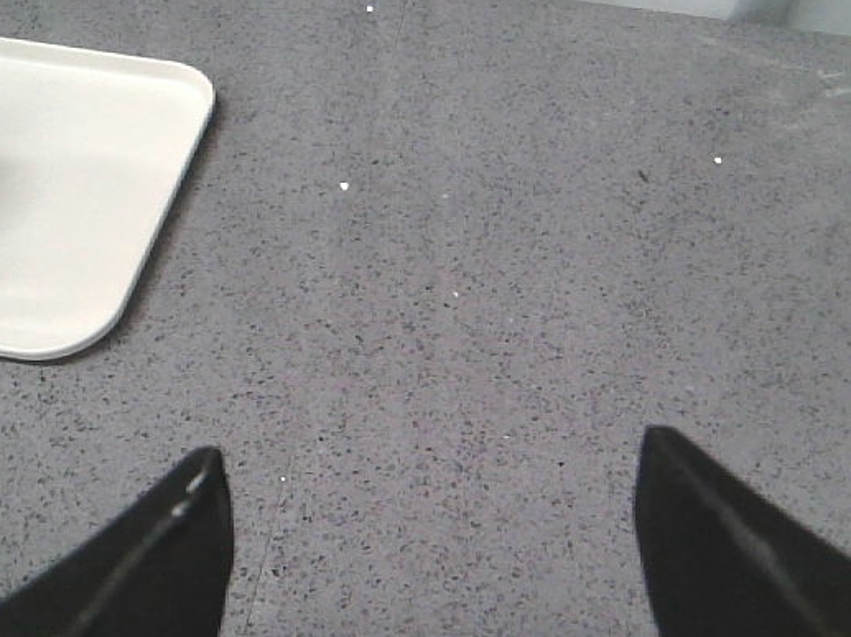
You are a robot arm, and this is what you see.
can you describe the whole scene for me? a camera looks down at a grey surface covered in dark flecks and a few bright white specks, and most of it is empty. a white, round-cornered tray or plate is cut off by the left edge, with a bit of something dark on it at the very edge of the frame. two dark, out-of-focus gripper fingers poke in from the bottom corners.
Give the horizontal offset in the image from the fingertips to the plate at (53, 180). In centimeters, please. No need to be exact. left: 21
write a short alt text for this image a speckled grey surface with part of a white tray-like object at the left and two dark gripper fingers at the bottom.
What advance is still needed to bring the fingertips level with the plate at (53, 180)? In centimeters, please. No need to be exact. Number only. 34
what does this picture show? it shows a mostly bare grey speckled surface seen from above, with a shallow white dish or tray partly in view on the left and blurry black gripper tips in the lower corners.
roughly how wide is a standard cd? a standard cd is about 12 centimetres across.
